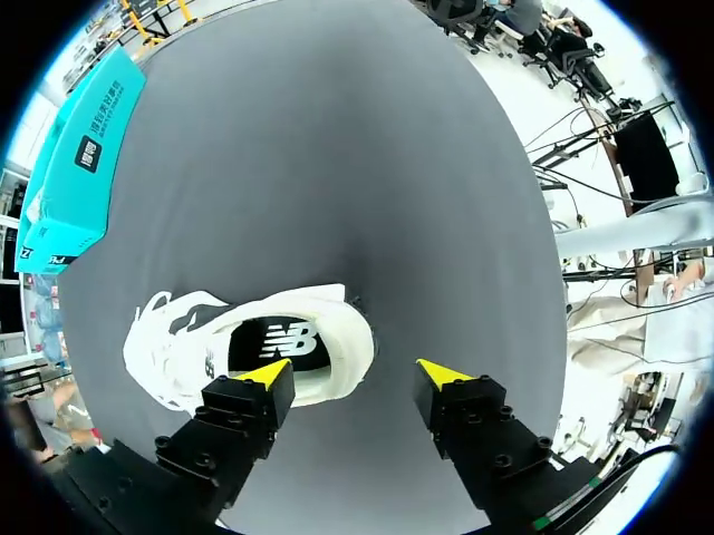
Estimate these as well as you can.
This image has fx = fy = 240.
Operator: How far is the point at (420, 142) to the shoe at (258, 344)? A rough figure will do.
Robot: About 29 centimeters.
Operator: The point at (474, 149) to the point at (312, 208), how far? A rough figure will do.
Robot: Somewhere around 23 centimeters.
Operator: Roughly how far is the point at (396, 177) from the point at (367, 293) in the actual scene? A rough figure will do.
Robot: approx 13 centimeters
Operator: Hey, which is nearer the camera, the shoe at (258, 344) or the point at (367, 293)?
Robot: It looks like the shoe at (258, 344) is nearer.
Operator: Could you estimate how far the point at (474, 149) is from the camera? A rough figure will do.
Robot: It's roughly 26 centimeters from the lens.
Operator: please estimate depth for the point at (366, 186)
A rough figure will do.
Robot: Maybe 24 centimeters.
